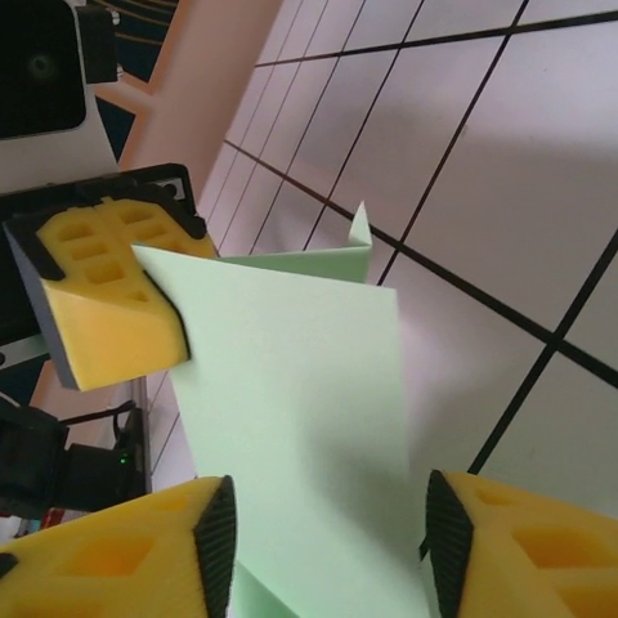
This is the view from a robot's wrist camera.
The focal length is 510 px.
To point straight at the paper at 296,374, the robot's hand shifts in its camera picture up.
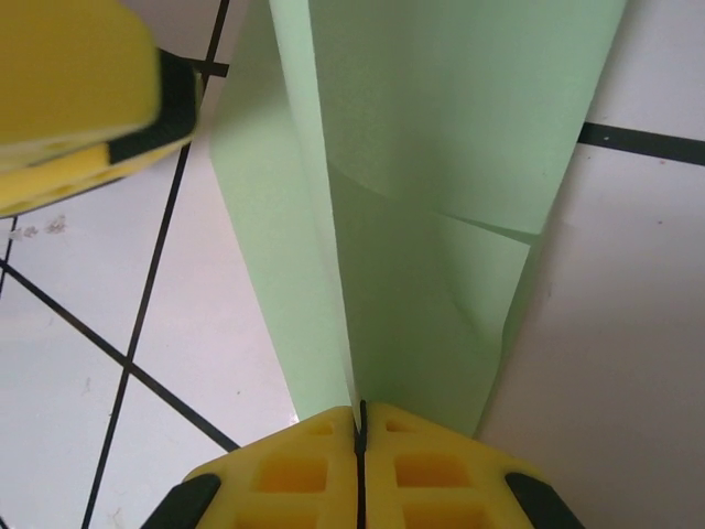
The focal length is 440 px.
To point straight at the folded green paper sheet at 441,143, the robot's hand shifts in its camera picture up.
